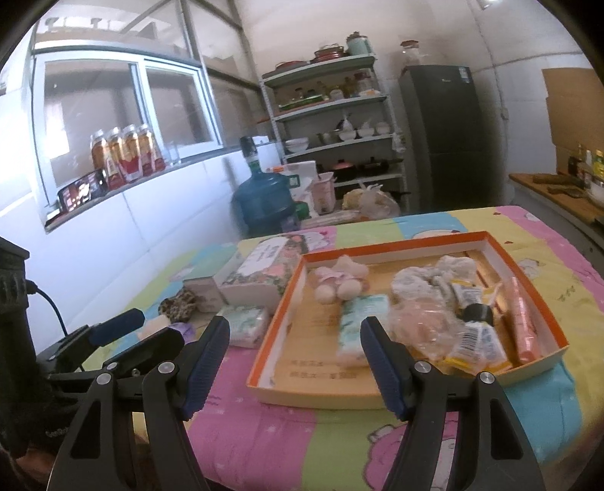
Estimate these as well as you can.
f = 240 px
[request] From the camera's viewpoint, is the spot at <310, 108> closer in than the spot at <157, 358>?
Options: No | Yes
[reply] No
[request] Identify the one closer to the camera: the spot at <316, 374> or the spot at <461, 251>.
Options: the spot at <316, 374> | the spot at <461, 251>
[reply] the spot at <316, 374>
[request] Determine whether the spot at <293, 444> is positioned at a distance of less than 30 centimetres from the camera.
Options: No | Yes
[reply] Yes
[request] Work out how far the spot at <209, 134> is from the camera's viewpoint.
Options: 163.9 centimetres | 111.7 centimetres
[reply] 111.7 centimetres
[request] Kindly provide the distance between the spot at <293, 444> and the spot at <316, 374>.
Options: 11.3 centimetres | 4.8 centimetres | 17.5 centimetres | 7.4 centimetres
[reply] 7.4 centimetres
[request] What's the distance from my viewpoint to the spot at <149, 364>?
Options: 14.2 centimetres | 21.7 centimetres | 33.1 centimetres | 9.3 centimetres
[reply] 9.3 centimetres
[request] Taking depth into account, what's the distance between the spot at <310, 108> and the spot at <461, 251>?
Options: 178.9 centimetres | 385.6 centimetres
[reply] 178.9 centimetres
